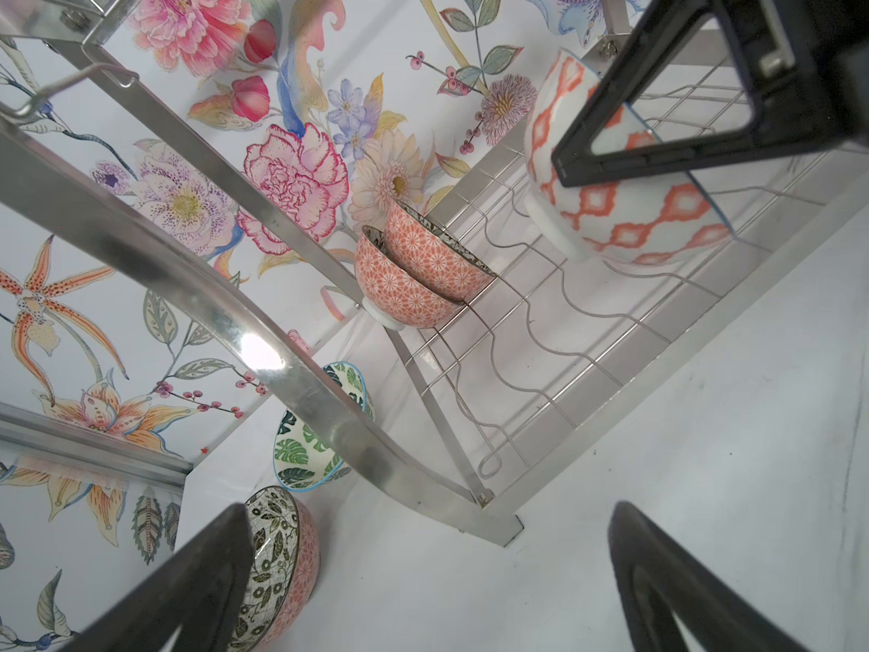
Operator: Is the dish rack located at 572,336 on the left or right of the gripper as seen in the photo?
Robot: Relative to the end effector, the dish rack located at 572,336 falls on the right.
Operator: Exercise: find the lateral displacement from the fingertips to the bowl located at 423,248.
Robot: To line the gripper up with the bowl located at 423,248, it needs to move 6 mm to the left.
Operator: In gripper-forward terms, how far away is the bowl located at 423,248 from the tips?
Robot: Moving straight along its axis, the tool tip reaches the level of the bowl located at 423,248 after 222 mm.
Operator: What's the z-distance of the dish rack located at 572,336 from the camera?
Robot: The distance from the camera to the dish rack located at 572,336 is 309 mm.
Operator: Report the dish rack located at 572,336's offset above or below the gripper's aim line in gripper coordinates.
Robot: The up/down move of the end effector in its own frame that lines it up with the dish rack located at 572,336 is 64 mm down.
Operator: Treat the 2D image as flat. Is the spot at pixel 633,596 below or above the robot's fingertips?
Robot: The spot at pixel 633,596 appears below the robot's fingertips in the 2D image.
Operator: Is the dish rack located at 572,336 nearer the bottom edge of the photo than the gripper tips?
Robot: No.
